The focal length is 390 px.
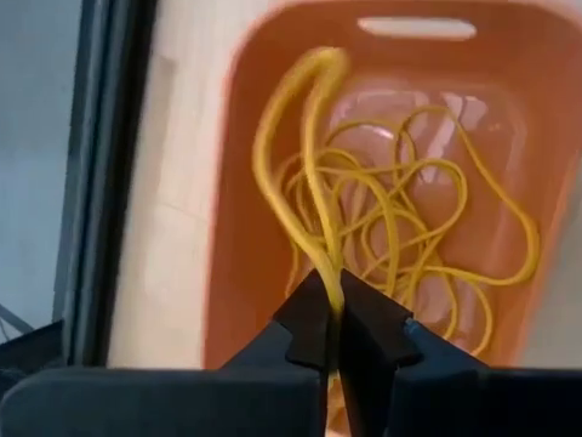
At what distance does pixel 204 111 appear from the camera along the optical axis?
197 mm

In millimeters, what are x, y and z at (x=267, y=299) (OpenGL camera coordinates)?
(-10, -34, -167)

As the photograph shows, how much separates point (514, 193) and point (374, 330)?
100 mm

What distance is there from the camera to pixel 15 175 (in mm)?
1682

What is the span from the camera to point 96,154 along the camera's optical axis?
21.1 centimetres

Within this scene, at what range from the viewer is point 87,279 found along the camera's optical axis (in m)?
0.232

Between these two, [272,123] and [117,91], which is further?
[117,91]

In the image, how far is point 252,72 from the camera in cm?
12.5

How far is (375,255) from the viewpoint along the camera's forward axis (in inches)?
6.42

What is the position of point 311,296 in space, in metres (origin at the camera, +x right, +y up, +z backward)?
(0.004, -0.017, -0.084)

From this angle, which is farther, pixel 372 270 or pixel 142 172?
pixel 142 172

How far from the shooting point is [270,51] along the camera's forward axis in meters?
0.124

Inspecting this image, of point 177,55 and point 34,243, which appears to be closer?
point 177,55

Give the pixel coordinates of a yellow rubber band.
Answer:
(294, 134)

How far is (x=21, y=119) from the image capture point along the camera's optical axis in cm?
160.6

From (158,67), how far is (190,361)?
164mm

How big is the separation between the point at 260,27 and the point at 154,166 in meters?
0.124

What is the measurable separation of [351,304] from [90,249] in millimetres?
191
